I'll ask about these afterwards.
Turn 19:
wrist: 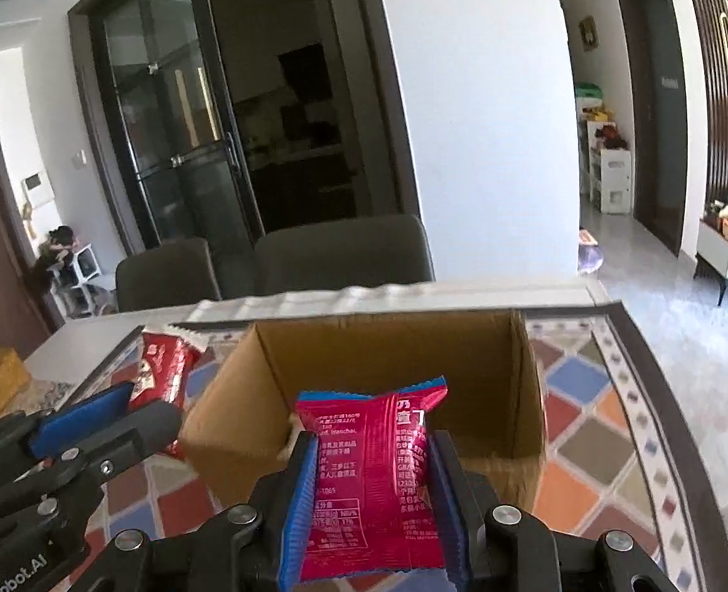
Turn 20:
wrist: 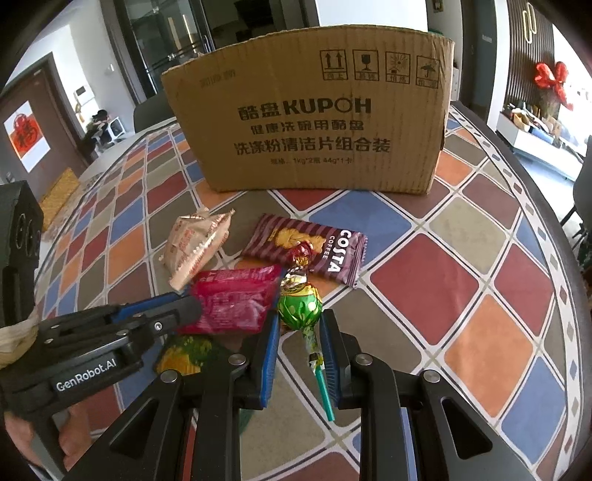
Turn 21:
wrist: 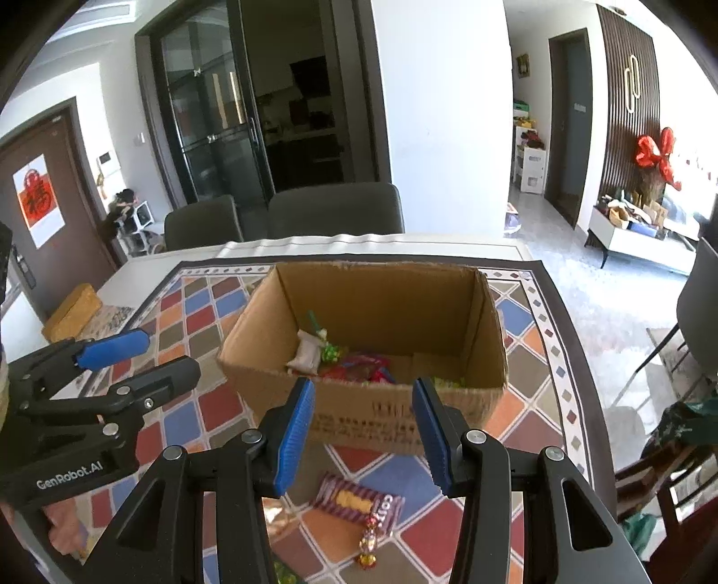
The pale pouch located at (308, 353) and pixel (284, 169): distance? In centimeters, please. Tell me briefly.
Around 340.7 cm, point to point.

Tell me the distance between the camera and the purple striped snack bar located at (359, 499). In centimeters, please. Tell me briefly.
Depth: 23.4 cm.

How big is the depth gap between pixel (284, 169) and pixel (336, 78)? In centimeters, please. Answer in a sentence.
That's about 196.8 cm.

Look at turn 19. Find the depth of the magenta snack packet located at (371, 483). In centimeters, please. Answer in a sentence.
I'd say 9.5 cm.

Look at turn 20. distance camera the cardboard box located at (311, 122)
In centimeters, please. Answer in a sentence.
It's roughly 15.4 cm from the lens.

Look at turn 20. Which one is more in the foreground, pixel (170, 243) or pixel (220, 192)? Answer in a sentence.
Pixel (170, 243) is closer to the camera.

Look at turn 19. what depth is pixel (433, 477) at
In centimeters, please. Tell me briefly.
9.0 cm or so.

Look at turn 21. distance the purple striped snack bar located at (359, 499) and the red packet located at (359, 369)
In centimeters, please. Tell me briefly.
Estimated: 16.1 cm.

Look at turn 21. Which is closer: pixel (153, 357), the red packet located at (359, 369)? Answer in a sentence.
It looks like the red packet located at (359, 369) is nearer.

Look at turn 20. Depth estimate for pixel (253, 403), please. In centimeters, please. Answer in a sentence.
The depth is 6.5 cm.

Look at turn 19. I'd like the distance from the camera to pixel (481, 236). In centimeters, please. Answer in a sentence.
Its depth is about 138.1 cm.

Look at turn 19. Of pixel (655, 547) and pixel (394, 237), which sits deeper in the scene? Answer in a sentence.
It's pixel (394, 237).

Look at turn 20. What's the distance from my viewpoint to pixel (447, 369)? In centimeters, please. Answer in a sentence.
Its depth is about 10.7 cm.

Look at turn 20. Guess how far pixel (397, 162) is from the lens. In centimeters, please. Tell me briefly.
16.7 cm, roughly.

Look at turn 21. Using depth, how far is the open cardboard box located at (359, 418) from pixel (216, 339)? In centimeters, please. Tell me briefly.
Roughly 35.1 cm.

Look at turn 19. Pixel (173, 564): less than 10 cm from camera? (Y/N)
Y

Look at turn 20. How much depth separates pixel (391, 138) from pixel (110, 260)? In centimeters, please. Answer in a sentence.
I'd say 6.9 cm.

